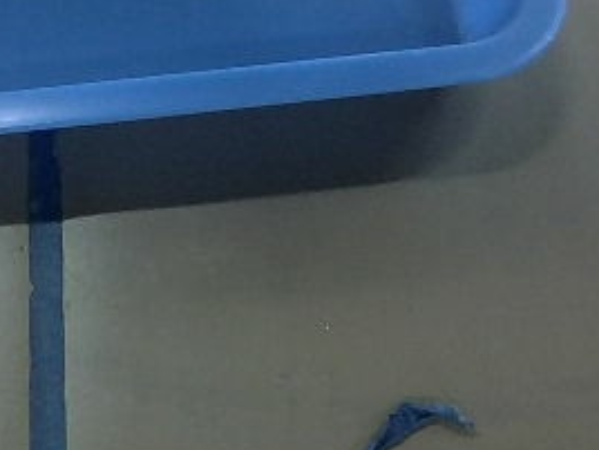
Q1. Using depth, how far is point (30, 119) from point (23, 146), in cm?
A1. 3.5 centimetres

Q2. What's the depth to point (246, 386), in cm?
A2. 29.9 centimetres

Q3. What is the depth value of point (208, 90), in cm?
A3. 30.1 centimetres

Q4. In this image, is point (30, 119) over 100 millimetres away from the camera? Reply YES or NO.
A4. YES

